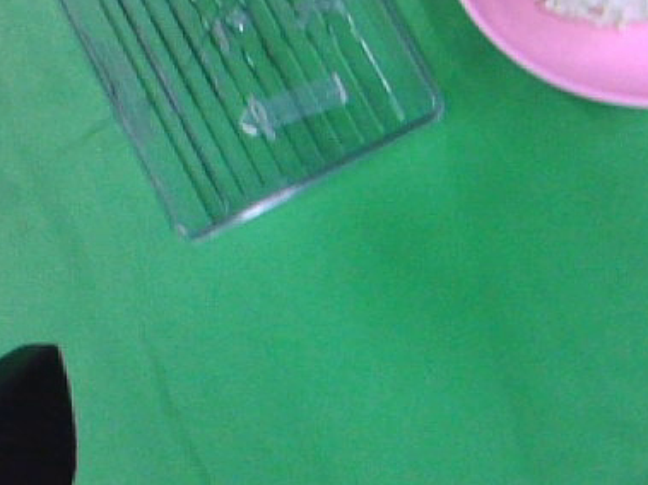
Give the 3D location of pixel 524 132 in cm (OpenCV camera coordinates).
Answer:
(9.9, -5.5, 41.0)

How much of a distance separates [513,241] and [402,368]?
82 millimetres

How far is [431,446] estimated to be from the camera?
0.410 metres

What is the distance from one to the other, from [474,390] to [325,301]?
0.084 m

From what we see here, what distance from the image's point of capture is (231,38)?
0.429 m

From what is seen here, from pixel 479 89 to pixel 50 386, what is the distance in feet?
1.086

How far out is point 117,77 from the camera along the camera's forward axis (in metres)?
0.436

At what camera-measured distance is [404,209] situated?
1.365 ft

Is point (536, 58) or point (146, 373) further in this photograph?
point (146, 373)

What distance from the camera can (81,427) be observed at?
1.414 ft

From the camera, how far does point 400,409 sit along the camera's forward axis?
41.3cm

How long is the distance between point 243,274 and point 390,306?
74 mm

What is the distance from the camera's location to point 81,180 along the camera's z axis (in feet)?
1.431

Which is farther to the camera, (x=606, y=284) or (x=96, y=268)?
(x=96, y=268)

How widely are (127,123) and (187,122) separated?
3.1 centimetres

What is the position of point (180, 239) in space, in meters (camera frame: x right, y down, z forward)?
(-0.071, -0.002, 0.429)

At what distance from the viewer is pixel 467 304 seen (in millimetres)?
411

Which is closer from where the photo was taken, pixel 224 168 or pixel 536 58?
pixel 536 58

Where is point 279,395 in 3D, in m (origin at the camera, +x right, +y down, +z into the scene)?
(-0.021, 0.074, 0.420)

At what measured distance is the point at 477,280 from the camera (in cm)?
41.0

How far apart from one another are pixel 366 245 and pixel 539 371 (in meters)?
0.103
